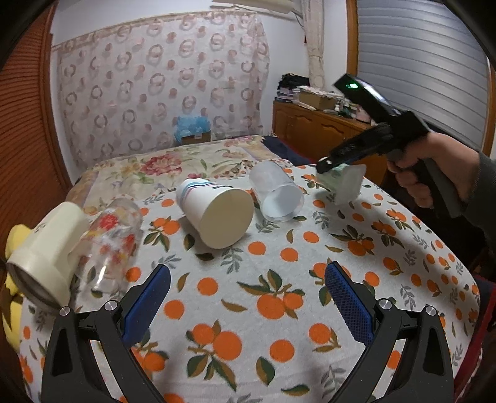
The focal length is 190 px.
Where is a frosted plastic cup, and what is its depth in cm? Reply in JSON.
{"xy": [279, 196], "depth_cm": 24.4}
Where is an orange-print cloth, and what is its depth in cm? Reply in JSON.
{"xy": [248, 321], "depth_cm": 15.0}
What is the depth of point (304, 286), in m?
0.178
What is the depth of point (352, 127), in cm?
119.7
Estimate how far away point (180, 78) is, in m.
1.487
